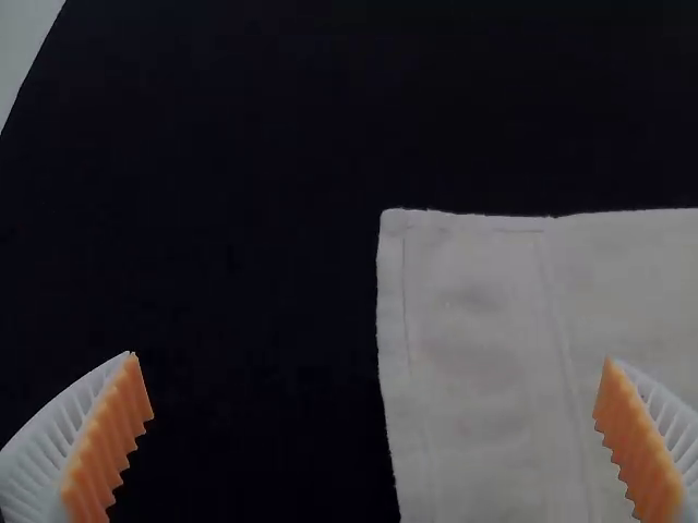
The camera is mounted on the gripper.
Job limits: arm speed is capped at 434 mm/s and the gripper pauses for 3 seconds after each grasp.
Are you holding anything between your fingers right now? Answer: No, there is nothing held between my fingers.
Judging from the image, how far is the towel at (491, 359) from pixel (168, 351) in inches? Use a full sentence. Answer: The distance separating the towel at (491, 359) and pixel (168, 351) is roughly 5.8 in.
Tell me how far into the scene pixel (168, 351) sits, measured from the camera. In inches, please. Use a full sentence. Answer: Pixel (168, 351) sits 10.2 in from the camera.
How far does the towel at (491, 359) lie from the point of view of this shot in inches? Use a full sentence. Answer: The z-distance from the camera to the towel at (491, 359) is 10.4 in.
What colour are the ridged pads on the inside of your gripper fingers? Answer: The ridged pads are orange.
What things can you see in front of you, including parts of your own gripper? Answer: Pale cloth, dark surface, two gripper fingers.
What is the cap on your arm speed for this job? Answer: My arm speed is capped at 434 mm/s.
